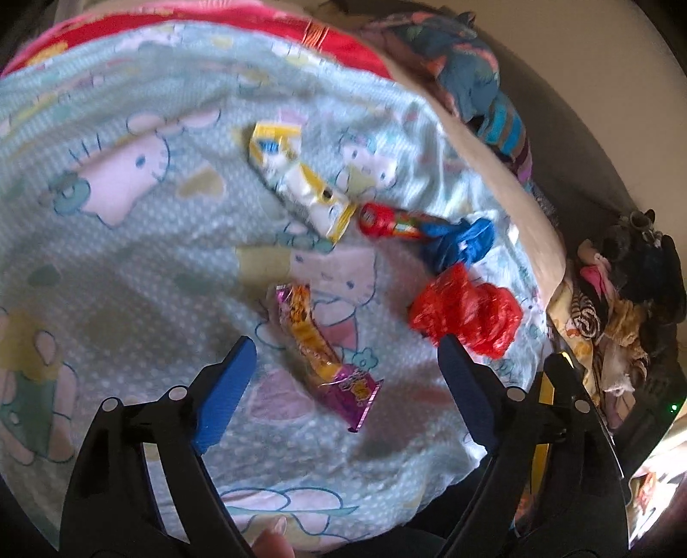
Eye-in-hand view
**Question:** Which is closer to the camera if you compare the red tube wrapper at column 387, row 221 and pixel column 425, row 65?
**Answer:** red tube wrapper at column 387, row 221

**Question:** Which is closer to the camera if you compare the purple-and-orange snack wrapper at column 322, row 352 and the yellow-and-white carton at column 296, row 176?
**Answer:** purple-and-orange snack wrapper

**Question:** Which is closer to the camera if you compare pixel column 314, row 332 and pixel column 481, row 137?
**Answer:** pixel column 314, row 332

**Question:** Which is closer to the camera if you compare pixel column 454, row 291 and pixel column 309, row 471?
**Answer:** pixel column 309, row 471

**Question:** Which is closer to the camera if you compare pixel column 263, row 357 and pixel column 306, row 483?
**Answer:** pixel column 306, row 483

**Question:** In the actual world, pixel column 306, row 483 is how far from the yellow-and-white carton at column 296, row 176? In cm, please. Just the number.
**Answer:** 18.5

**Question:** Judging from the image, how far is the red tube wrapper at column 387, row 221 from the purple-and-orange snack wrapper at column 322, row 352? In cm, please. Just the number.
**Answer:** 12.6

